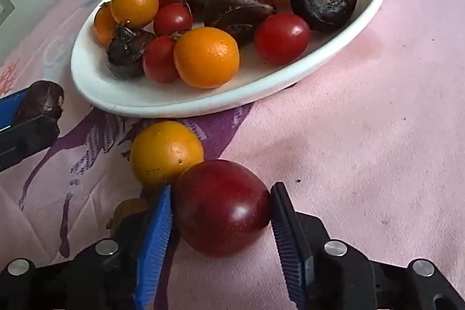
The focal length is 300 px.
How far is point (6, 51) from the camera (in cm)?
103.9
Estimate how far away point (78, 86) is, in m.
0.187
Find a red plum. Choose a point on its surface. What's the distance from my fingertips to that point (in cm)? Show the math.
Where the fingertips would meet: pixel (225, 198), depth ≈ 12.9 cm
Red plum: pixel (223, 207), depth ≈ 10.5 cm
Forward = object depth − fingertip depth = 10.5 − 12.9 = -2.4 cm
Right of the fingertips ≈ -0.1 cm
Down from the fingertips ≈ -0.3 cm
Distance = √(forward² + right² + down²) = √((-2.4)² + (-0.1)² + (-0.3)²) = 2.4 cm
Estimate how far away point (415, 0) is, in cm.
17.7
